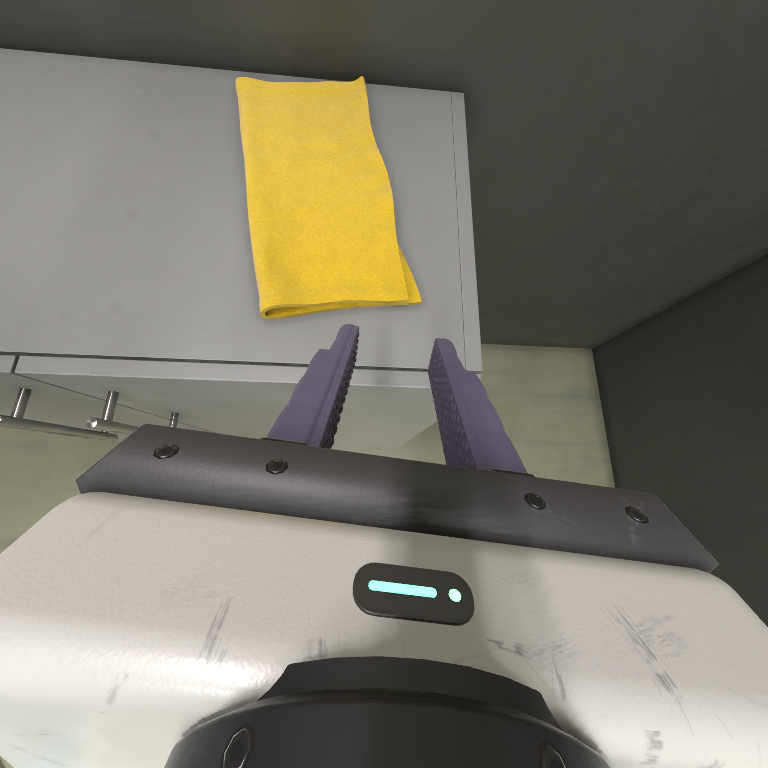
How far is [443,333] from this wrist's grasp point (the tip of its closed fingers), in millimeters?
151

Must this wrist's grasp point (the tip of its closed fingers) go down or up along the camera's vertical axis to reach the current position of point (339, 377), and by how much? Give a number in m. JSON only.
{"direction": "down", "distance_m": 0.019}

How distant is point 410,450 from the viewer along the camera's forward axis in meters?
1.150

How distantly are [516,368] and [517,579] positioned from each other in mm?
1309

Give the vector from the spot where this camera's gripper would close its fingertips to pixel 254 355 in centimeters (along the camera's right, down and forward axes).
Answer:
(-13.5, -0.6, 11.5)

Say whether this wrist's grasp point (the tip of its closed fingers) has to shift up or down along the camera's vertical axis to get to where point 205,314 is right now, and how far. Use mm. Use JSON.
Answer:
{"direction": "up", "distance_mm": 49}

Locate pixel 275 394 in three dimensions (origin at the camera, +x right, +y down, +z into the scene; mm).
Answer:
(-122, 12, 366)

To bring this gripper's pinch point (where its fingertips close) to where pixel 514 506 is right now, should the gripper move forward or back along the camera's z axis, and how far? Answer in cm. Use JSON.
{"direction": "back", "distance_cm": 13.5}

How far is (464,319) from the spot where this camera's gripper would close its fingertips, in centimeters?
17.1

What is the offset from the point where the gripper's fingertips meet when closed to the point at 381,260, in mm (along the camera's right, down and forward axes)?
(-9, -112, 145)

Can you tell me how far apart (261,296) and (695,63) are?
0.611m

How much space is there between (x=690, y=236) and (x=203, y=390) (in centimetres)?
98.0

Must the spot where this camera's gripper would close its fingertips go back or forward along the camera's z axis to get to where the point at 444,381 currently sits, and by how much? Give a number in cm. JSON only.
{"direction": "back", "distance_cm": 5.1}

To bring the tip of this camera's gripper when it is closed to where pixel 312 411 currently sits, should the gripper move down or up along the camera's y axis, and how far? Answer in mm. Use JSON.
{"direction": "down", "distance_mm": 31}

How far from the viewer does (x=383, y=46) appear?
400 mm

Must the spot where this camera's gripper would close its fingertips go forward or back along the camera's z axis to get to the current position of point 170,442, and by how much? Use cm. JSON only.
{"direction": "back", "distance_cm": 13.4}

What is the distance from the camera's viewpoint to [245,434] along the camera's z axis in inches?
29.45

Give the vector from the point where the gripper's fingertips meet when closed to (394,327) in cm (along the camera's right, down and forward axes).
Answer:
(0.4, -3.7, 13.5)

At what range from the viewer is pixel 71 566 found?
47 millimetres

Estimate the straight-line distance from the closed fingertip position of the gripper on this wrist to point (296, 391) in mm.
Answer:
98
